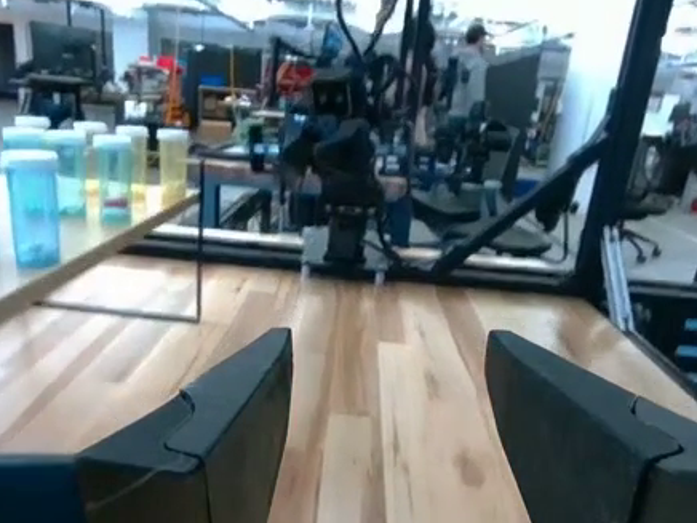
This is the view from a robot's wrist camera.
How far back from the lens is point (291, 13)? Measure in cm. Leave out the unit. 427.3
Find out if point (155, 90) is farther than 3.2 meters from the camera yes
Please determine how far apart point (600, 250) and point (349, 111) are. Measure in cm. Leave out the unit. 41.8
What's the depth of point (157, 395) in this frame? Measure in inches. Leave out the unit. 16.8
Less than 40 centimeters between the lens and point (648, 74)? no
